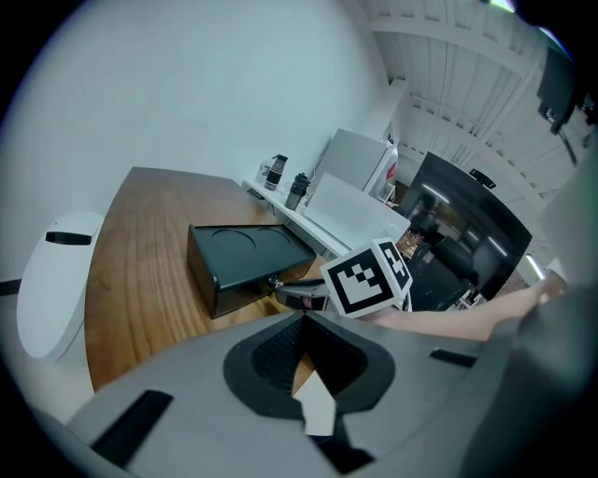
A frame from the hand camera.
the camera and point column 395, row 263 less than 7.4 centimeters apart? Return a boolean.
false
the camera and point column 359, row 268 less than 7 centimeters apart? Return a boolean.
false
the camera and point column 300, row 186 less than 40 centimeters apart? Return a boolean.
false
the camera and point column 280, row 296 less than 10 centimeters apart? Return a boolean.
false
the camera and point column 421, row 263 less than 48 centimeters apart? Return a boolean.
false
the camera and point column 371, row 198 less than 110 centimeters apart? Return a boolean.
true
